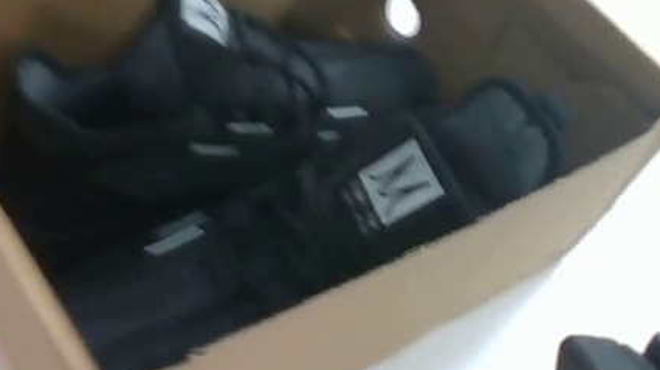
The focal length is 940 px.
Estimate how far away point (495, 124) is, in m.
0.419
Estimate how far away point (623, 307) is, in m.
0.499
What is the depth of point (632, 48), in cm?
41.9
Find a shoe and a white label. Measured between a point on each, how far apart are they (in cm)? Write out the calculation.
Shoe: pixel (220, 101), depth ~ 42.2 cm
White label: pixel (402, 183), depth ~ 39.0 cm
Offset in the image plane ~ 8.6 cm
Depth offset = 42.2 - 39.0 = 3.2 cm
Distance = sqrt(offset in the image plane**2 + depth offset**2) = sqrt(8.6**2 + 3.2**2) = 9.2 cm
